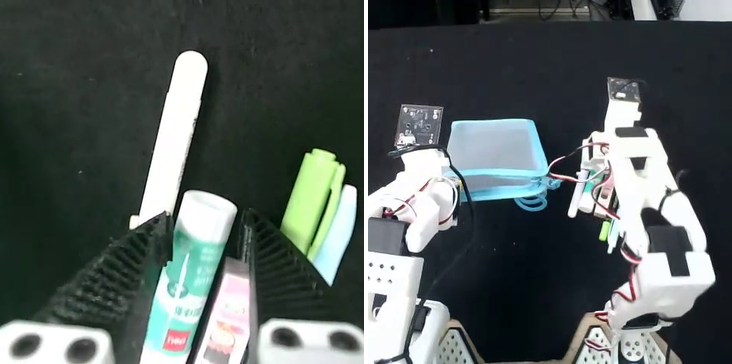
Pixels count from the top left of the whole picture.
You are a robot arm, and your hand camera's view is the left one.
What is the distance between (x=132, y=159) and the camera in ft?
0.446

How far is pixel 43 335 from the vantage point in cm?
7.7

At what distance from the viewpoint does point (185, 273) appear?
0.419ft

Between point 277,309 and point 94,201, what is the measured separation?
3.36 inches

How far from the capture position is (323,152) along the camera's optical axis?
0.395 feet

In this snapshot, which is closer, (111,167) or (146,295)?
(146,295)

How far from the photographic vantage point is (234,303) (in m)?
0.130

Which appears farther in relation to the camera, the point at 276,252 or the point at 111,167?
the point at 111,167

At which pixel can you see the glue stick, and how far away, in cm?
[190,265], 12.7 cm

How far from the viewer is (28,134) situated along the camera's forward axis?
0.139m

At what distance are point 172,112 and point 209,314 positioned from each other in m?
0.081

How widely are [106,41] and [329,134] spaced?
0.088 metres

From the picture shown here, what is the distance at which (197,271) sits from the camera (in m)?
0.127

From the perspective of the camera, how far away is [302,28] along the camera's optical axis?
0.117 meters

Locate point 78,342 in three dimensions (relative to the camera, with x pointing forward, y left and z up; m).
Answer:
(0.076, 0.022, -0.035)

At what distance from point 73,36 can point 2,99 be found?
0.038 m

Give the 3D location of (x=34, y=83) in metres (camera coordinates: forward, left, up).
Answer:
(0.134, 0.056, 0.037)
